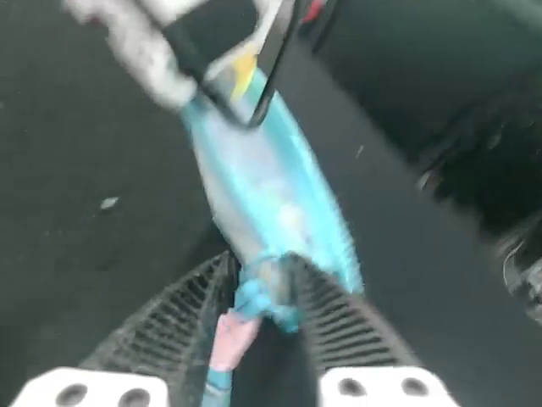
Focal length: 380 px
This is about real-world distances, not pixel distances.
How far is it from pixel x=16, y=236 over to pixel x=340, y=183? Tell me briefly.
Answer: The 3D distance between pixel x=16, y=236 and pixel x=340, y=183 comes to 30.2cm.
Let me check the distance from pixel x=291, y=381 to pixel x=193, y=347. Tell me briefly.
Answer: The distance separating pixel x=291, y=381 and pixel x=193, y=347 is roughly 23.6cm.
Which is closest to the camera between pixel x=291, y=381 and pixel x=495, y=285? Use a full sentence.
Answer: Of pixel x=291, y=381 and pixel x=495, y=285, the one in front from the camera's view is pixel x=291, y=381.
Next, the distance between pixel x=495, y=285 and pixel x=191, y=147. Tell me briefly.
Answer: The Euclidean distance from pixel x=495, y=285 to pixel x=191, y=147 measures 35.9cm.
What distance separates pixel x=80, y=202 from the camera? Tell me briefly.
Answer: Pixel x=80, y=202 is at a depth of 31.1cm.
